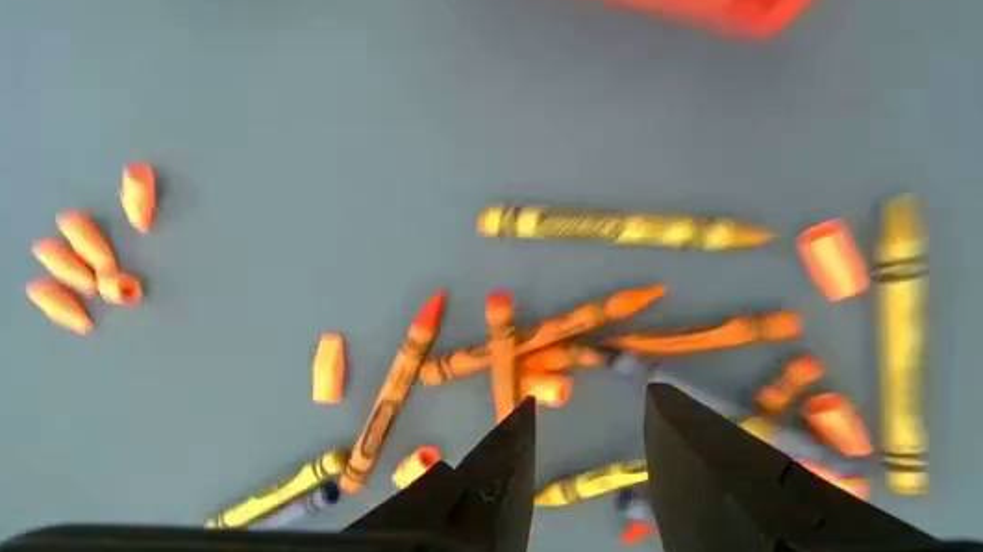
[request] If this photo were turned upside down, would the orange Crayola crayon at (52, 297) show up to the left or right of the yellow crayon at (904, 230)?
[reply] Right.
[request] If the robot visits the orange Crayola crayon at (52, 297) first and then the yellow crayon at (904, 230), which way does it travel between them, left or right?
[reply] Right.
